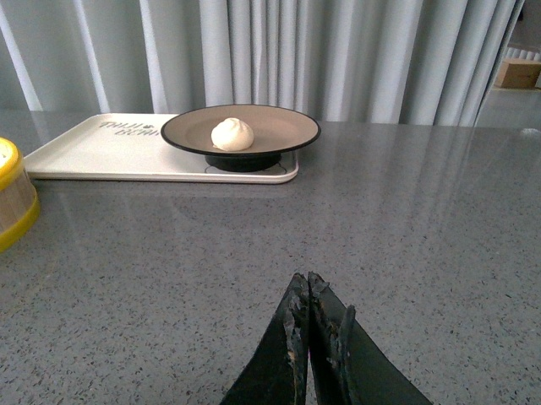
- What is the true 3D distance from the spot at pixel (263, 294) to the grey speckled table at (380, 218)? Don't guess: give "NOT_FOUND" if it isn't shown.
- Around 17.5 cm
